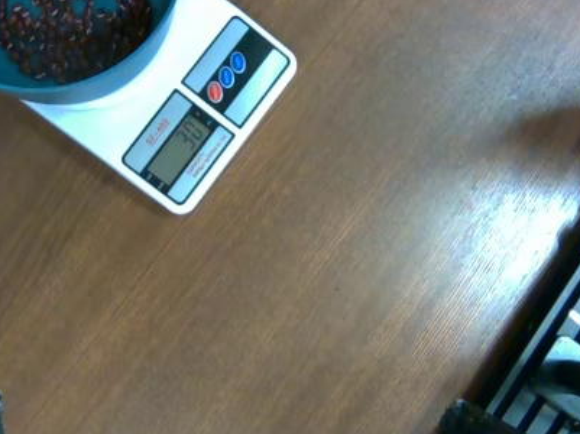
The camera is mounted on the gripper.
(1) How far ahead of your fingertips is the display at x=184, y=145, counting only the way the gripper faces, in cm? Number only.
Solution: 27.6
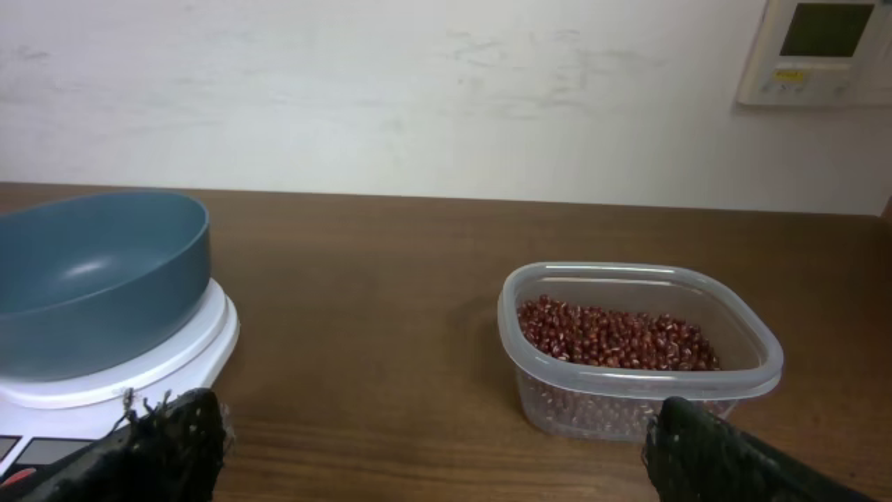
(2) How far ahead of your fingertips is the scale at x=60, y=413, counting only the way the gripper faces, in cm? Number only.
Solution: 13.2
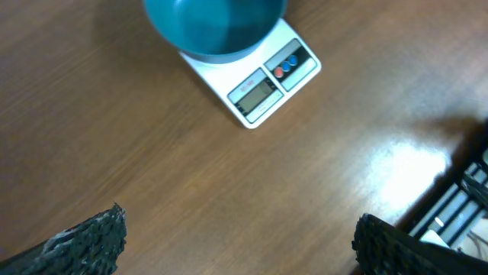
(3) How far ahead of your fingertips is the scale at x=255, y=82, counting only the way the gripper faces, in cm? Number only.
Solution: 29.0
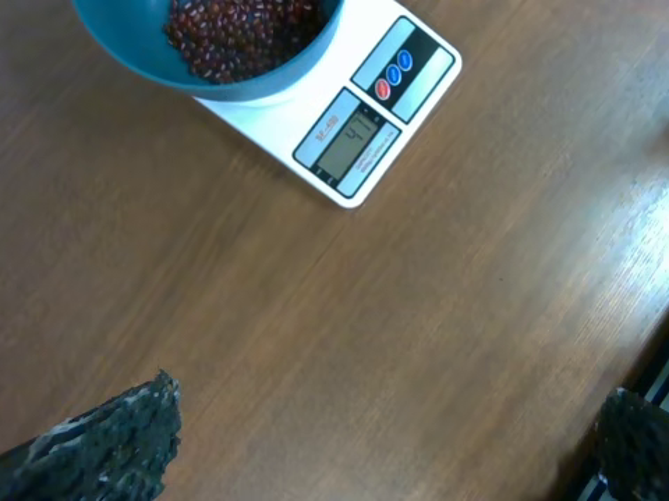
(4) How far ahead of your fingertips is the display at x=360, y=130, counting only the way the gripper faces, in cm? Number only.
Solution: 27.9
